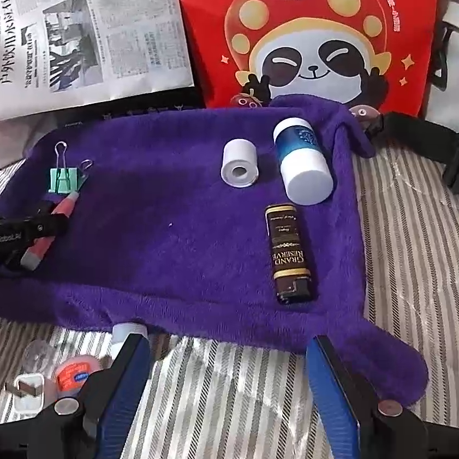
Would a robot that believes the white plug is further right than the blue-and-white bottle at 302,160 in this view be mistaken? -> yes
If the white plug were pushed to the left in the image, would it end up nearer the photo's centre? -> no
Reading the picture upward from its lower edge, which comes last, the blue-and-white bottle at 302,160 or the dark lighter? -> the blue-and-white bottle
